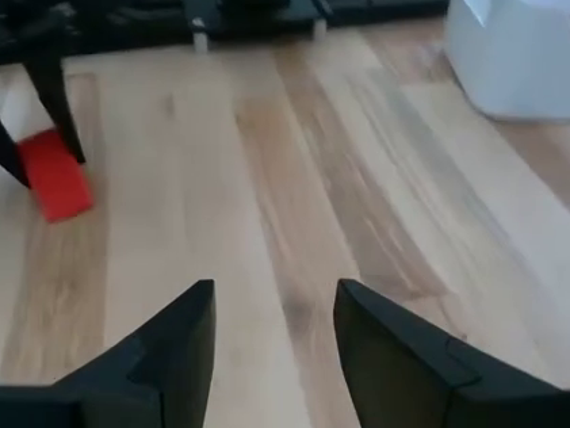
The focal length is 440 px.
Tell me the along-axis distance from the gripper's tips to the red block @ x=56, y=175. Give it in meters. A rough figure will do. That'd be 0.17 m.
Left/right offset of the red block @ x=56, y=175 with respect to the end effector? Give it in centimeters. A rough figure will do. It comes to 12 cm left.
